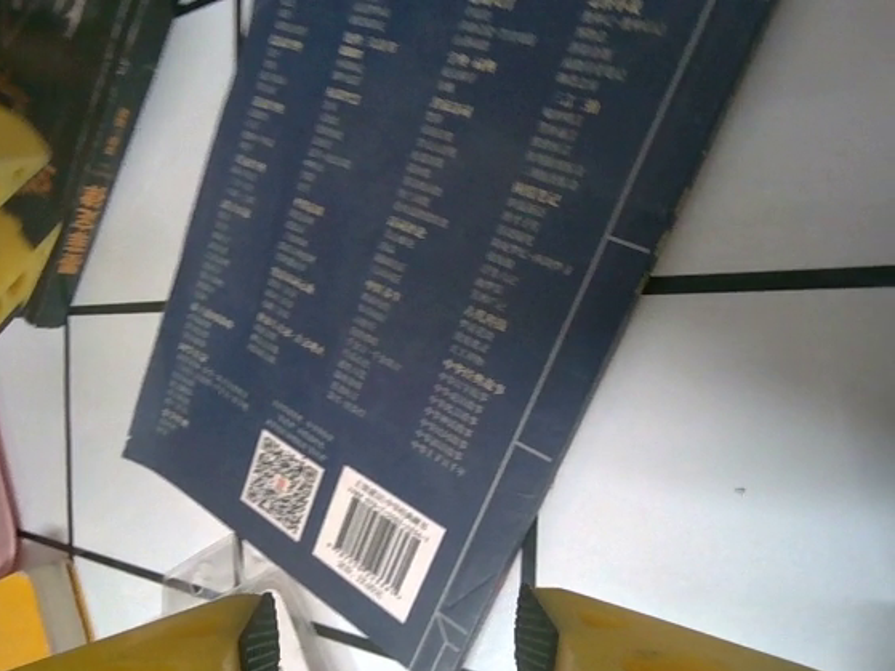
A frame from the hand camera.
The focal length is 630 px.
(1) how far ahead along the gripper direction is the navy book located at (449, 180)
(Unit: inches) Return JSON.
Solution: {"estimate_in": 3.5}
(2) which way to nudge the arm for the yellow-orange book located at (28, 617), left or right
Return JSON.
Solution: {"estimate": "left"}
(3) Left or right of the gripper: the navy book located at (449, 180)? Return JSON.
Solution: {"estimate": "right"}
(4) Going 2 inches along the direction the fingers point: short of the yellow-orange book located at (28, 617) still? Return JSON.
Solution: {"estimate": true}
